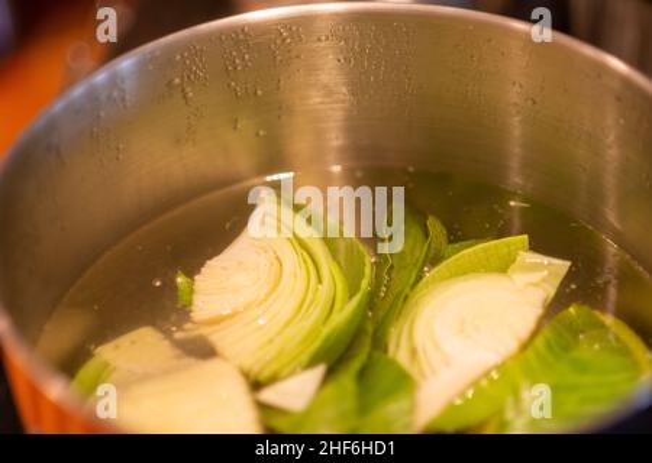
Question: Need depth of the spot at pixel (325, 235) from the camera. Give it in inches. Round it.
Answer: It's roughly 30 inches from the lens.

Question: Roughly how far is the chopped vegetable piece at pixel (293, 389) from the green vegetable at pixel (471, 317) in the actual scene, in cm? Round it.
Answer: Close to 10 centimetres.

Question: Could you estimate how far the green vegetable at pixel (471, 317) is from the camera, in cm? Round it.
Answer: It's about 70 centimetres away.

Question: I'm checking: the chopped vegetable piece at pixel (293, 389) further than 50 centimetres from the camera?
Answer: Yes

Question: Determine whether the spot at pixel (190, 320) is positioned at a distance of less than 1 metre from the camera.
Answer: Yes

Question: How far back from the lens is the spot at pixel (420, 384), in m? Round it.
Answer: Close to 0.67 metres.

